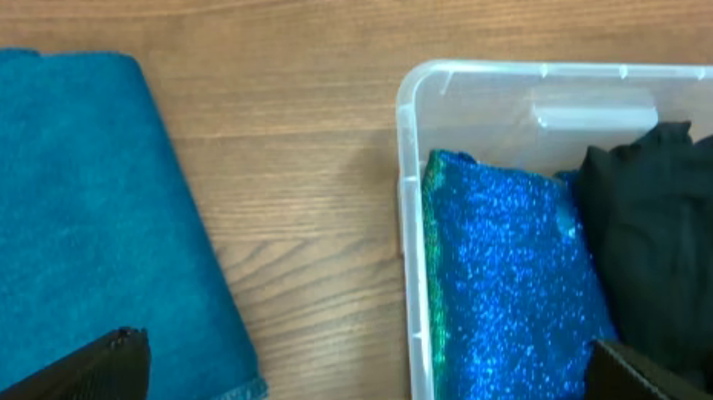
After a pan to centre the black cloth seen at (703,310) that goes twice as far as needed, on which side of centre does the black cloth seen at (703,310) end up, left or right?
left
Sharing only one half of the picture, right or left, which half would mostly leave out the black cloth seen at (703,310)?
left
